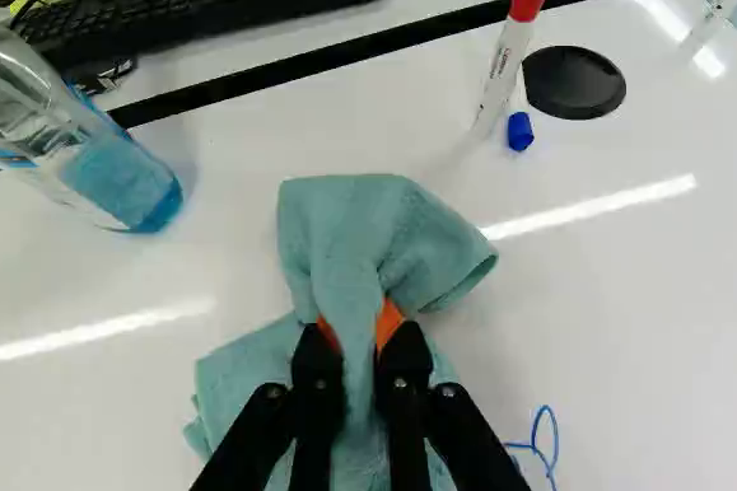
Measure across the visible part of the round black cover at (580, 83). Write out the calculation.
Real size ≈ 8.5 cm
Edge pixels: (525, 83), (625, 83)
Size in pixels = 625 - 525 = 100 px
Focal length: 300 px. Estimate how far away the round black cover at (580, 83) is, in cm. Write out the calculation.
Distance = focal length * real size / size in pixels = 300 * 8.5 / 100 = 25.5 cm
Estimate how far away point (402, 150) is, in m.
0.258
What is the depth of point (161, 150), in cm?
28.7
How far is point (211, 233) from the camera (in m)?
0.249
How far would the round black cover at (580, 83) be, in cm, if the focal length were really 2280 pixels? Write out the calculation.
Distance = focal length * real size / size in pixels = 2280 * 8.5 / 100 = 193.8 cm
